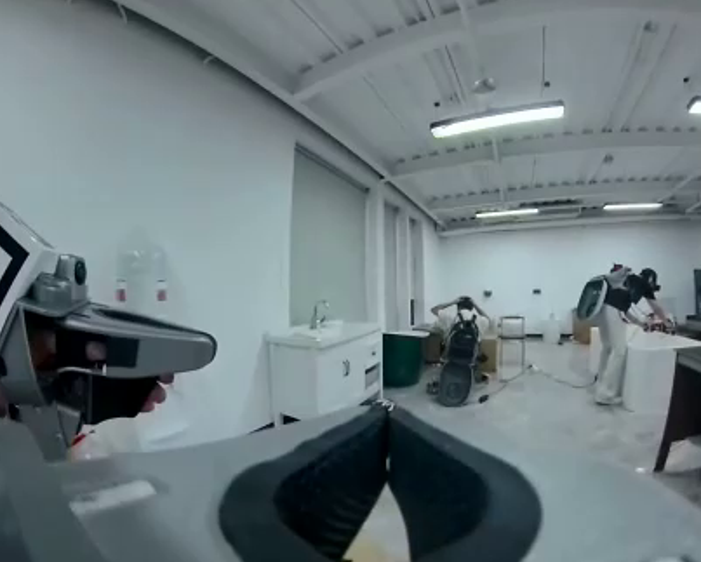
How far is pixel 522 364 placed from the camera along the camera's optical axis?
3300mm

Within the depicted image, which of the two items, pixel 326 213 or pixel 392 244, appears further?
pixel 392 244

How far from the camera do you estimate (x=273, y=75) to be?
1.78 m

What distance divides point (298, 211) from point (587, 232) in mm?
5476

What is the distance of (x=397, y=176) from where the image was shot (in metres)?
3.51

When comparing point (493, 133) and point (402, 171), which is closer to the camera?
point (493, 133)

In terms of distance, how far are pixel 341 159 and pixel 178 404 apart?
2.77 m

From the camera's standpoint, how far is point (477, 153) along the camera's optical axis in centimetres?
288.2

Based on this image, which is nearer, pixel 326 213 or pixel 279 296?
pixel 279 296

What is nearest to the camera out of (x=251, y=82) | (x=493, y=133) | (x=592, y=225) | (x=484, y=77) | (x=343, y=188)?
(x=484, y=77)

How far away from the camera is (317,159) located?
2.72 meters

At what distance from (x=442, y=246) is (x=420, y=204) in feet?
5.02

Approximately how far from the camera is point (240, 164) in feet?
5.88

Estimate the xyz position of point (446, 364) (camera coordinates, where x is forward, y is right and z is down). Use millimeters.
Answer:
(2547, 976, 873)

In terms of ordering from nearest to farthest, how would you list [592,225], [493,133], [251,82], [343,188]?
[251,82] → [493,133] → [343,188] → [592,225]

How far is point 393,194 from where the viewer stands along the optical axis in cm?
406.4

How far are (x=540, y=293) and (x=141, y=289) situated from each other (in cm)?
602.5

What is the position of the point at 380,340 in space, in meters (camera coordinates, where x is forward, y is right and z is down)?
(2.499, 0.280, 0.572)

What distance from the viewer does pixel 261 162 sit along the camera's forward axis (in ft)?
6.41

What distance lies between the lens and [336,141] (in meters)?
2.82

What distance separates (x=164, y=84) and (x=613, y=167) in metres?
5.34

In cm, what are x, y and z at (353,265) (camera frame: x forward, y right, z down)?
(335.1, 4.2, -20.0)

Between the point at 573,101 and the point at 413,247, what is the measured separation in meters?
3.61
